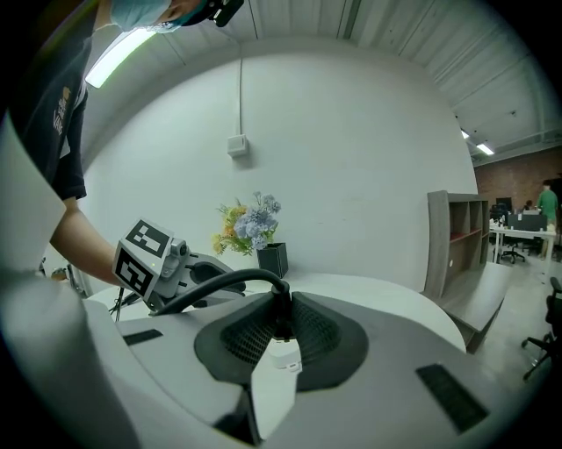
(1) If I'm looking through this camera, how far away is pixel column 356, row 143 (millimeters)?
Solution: 557 millimeters.
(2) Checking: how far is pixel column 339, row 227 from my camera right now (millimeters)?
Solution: 581 millimeters.
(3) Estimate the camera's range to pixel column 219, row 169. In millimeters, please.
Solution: 587 millimeters.
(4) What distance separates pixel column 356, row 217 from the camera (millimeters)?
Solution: 576 millimeters.
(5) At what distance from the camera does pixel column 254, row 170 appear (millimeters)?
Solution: 581 millimeters.
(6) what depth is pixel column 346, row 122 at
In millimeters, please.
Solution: 552 millimeters.
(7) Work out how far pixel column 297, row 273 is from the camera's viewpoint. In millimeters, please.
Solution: 512 millimeters.
